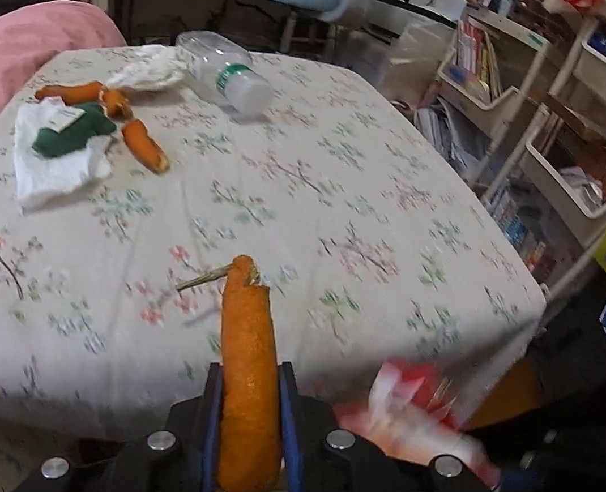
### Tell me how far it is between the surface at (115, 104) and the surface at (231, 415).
Around 29.7 cm.

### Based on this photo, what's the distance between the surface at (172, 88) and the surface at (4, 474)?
Around 41.7 cm.

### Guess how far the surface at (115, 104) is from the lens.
Around 27.0 cm.

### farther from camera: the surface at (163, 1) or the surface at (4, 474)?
The surface at (163, 1).

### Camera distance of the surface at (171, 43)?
Around 124.9 cm.

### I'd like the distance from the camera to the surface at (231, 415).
Around 8.8 cm.

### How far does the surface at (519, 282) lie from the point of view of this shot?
Around 26.8 cm.

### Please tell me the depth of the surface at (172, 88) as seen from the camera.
Around 35.3 cm.

